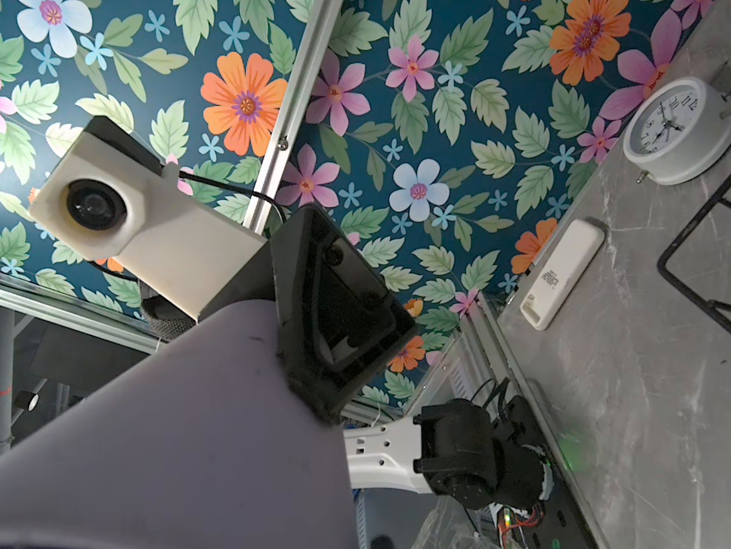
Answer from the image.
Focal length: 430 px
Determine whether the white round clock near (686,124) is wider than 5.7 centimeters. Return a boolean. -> true
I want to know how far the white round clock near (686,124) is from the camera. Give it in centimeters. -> It's about 40.4 centimeters away.
